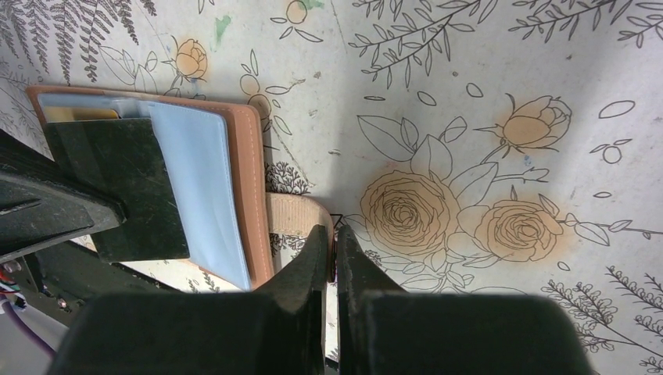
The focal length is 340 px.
The spot at (230, 244) — depth? No need to be exact.
Answer:
171 mm from the camera.
Camera-to-spot at (500, 273) range? No need to be exact.
Answer:
Depth: 133 mm.
Which object, the spot at (296, 221) or the spot at (632, 36), has more distance to the camera?
Answer:
Looks like the spot at (296, 221).
